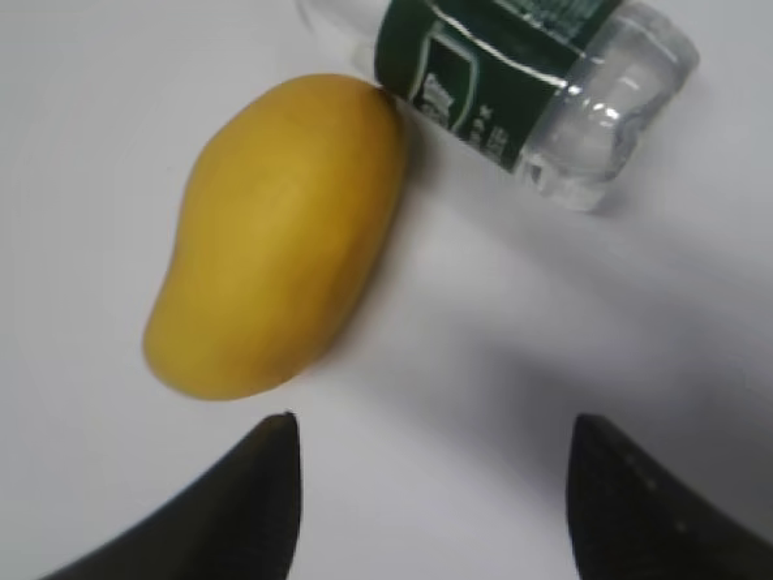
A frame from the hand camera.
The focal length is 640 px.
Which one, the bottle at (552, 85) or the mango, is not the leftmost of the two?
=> The bottle
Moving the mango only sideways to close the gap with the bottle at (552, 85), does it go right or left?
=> Right
